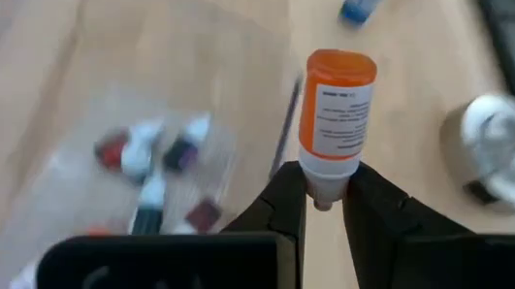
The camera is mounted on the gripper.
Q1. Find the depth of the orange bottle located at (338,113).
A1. 7.3 centimeters.

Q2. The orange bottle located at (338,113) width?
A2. 1.7 centimeters.

